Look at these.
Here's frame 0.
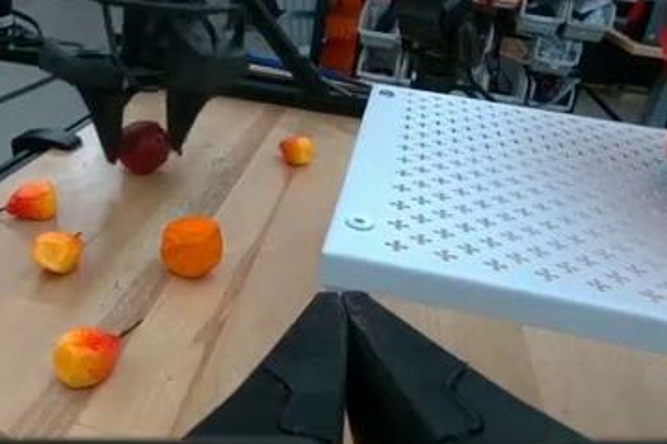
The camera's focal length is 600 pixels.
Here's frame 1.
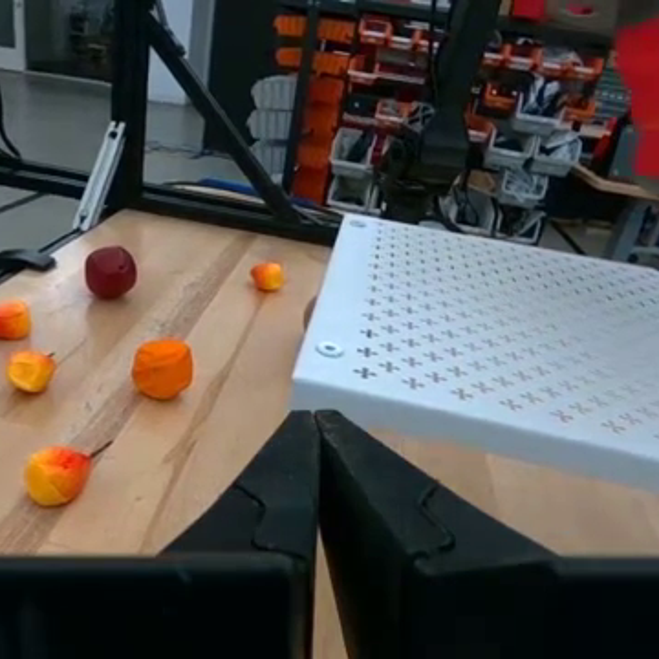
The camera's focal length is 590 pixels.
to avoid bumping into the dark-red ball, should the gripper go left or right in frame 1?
right

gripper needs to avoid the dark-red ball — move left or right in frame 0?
right

